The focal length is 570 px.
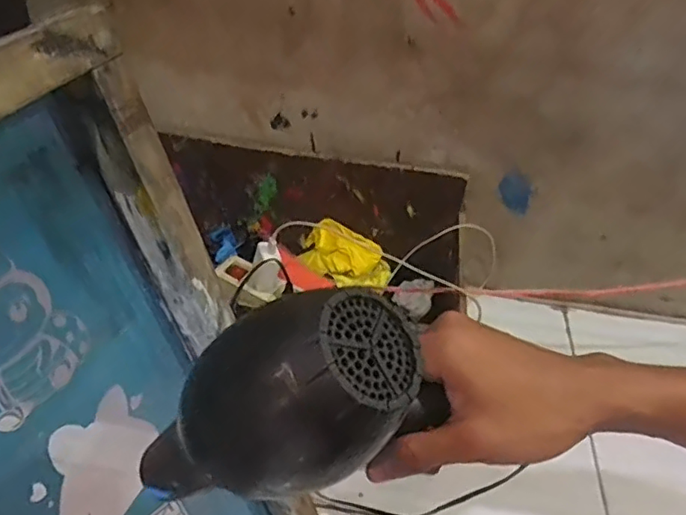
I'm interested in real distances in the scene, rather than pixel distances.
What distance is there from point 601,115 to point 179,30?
1.727 ft

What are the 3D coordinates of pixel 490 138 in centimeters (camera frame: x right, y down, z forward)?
(20.0, -16.2, 77.8)

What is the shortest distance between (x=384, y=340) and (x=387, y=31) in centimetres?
53.8

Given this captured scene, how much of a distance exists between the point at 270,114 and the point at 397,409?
2.007 feet

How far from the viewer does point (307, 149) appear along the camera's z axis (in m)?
0.794

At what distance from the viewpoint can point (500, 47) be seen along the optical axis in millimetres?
679

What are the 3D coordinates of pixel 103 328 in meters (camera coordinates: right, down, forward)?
(-0.164, 0.049, 0.393)

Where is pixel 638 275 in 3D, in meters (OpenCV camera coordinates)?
(0.472, 0.028, 0.917)

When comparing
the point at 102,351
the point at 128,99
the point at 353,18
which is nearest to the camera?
the point at 128,99

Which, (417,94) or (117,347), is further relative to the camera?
(417,94)

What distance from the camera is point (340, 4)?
0.666m

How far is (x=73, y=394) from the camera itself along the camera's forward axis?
1.220ft

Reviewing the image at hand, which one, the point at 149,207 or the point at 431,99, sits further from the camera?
the point at 431,99

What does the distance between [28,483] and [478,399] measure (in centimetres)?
27.4

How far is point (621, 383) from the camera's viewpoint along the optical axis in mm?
301

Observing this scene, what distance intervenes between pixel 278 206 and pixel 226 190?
79 mm

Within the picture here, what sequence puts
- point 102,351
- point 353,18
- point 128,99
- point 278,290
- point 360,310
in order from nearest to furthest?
point 360,310, point 128,99, point 102,351, point 353,18, point 278,290

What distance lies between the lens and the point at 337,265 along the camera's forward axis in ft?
2.653

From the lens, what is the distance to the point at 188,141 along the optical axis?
79.6 cm

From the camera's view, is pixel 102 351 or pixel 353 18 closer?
pixel 102 351

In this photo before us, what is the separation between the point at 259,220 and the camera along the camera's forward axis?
84.7 cm

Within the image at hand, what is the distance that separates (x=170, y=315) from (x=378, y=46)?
0.431m

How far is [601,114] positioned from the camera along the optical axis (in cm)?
69.4
